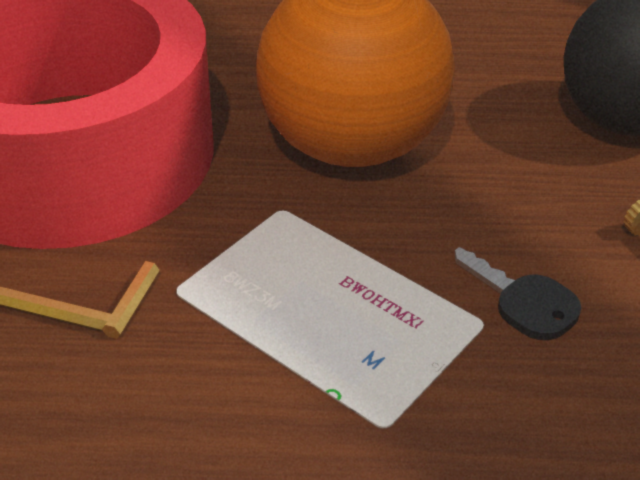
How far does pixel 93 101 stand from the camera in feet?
1.046

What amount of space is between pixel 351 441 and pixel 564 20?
25.6 cm

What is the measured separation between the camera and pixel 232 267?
1.086 feet

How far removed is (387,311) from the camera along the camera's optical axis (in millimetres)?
317

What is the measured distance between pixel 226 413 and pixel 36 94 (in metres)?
0.178

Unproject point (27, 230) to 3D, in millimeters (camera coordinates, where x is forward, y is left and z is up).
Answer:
(332, 98, 3)

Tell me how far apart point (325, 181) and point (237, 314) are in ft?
0.242

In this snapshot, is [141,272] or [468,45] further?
[468,45]

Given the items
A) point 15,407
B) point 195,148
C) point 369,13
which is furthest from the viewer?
point 195,148

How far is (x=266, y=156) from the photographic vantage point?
0.377m

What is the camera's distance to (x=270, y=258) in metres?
0.335

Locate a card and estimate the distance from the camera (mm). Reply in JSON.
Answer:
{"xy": [332, 316], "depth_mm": 315}

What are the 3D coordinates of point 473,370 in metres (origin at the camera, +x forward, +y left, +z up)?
(0.301, -0.046, -0.040)

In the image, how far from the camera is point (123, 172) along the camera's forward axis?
1.071 feet

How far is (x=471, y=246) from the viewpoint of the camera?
34.2cm

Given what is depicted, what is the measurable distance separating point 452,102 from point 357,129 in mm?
83

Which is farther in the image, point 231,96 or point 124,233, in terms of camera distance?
point 231,96

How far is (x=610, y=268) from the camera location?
335 millimetres
